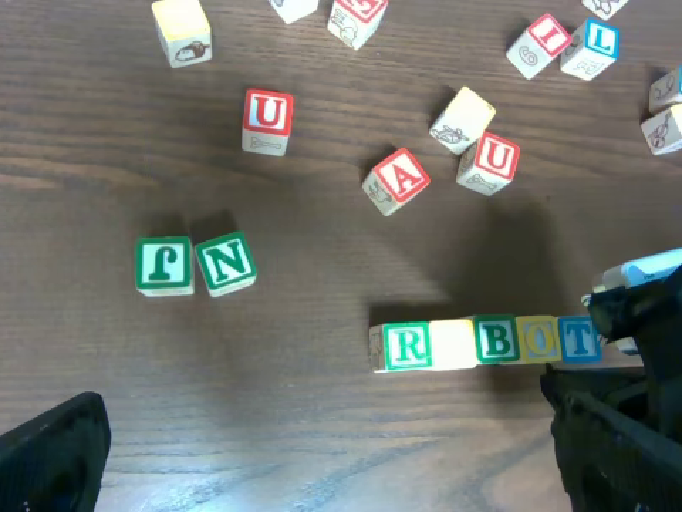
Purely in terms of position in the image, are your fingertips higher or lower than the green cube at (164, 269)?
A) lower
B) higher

A)

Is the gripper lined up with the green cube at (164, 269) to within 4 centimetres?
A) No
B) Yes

A)

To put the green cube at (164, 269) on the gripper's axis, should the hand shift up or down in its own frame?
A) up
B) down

B)

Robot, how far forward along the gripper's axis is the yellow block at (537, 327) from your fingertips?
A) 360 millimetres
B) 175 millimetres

B)

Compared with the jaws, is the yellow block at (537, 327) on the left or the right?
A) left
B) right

B)

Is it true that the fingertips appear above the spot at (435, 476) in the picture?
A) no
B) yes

B)

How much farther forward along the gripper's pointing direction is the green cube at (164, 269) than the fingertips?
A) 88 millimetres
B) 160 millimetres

B)

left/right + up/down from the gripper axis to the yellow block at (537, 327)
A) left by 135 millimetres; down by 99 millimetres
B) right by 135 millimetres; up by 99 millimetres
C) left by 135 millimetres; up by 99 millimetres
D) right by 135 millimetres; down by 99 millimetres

D)

